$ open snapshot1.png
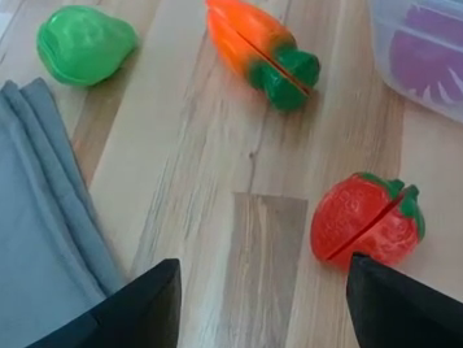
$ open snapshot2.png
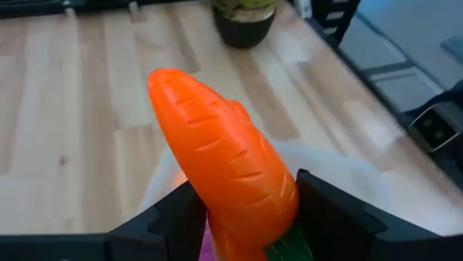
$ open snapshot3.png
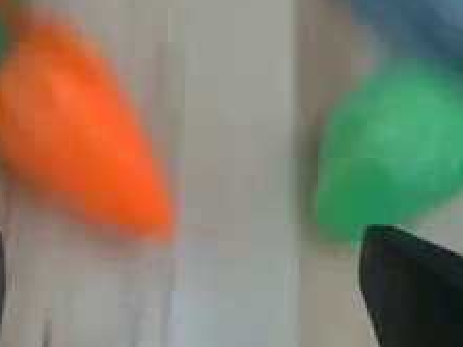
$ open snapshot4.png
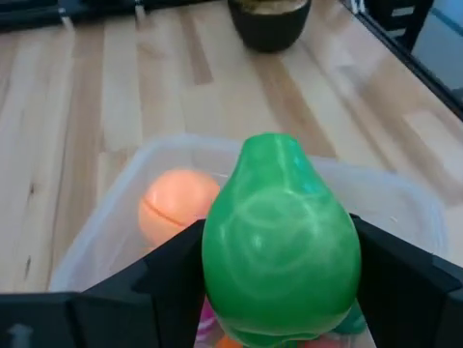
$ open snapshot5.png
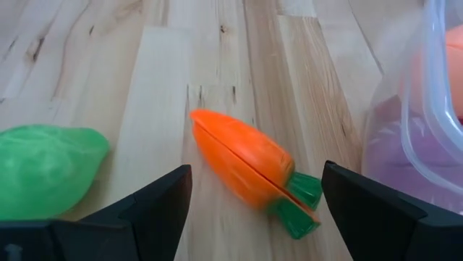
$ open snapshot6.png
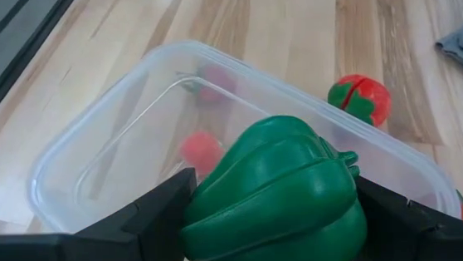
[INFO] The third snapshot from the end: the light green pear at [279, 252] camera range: 2.7 in.
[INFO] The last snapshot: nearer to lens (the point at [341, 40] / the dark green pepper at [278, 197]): The dark green pepper at [278, 197].
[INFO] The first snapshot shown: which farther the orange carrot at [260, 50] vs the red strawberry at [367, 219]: The orange carrot.
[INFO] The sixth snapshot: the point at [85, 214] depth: 8.1 in.
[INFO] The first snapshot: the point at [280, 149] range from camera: 9.5 in.
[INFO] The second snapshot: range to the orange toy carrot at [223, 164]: 3.1 in.
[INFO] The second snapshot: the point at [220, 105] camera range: 3.4 in.
